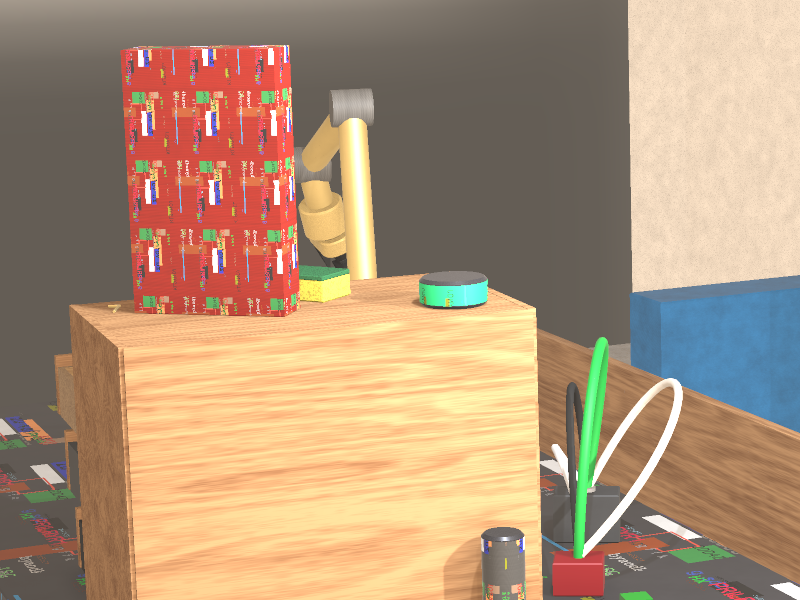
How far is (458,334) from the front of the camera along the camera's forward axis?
2815mm

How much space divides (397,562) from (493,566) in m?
0.118

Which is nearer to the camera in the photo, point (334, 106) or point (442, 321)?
point (442, 321)

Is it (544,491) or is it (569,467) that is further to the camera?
(544,491)

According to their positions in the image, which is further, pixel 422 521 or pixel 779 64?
pixel 779 64

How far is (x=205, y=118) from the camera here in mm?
2828

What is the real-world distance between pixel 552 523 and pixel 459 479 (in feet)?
1.756

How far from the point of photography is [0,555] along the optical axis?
10.769 ft

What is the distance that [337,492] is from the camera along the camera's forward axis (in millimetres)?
2798

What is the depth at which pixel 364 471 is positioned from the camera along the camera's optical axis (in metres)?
2.804

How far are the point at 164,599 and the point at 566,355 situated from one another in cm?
127.1

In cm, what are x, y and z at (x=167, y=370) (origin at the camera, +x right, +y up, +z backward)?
(-27.0, -8.2, -270.6)

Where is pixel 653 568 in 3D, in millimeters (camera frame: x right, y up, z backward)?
(339, -359, -3118)

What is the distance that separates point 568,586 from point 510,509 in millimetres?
190

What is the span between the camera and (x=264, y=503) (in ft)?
9.089

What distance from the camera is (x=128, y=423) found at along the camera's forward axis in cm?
270.2

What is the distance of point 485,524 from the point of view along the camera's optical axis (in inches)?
112.84
